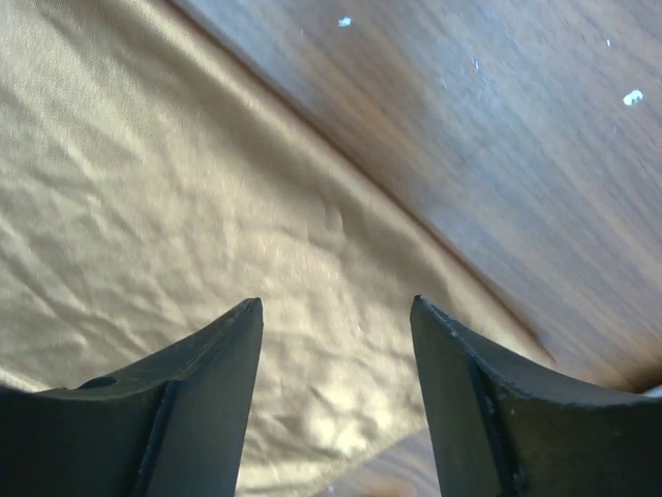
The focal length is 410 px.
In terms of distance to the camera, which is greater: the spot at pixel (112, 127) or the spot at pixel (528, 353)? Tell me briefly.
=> The spot at pixel (528, 353) is further away.
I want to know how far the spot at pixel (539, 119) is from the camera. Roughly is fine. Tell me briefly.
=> 0.16 meters or so.
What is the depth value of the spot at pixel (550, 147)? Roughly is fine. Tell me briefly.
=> Roughly 0.16 meters from the viewpoint.
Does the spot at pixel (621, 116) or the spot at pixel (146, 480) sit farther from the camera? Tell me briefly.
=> The spot at pixel (621, 116), it's more distant.
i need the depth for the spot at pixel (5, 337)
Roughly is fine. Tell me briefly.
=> Approximately 0.23 meters.
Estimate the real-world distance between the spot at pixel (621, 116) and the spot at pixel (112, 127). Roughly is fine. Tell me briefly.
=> Close to 0.20 meters.
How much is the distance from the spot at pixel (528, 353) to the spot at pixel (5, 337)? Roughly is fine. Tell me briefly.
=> Around 0.29 meters, point to point.
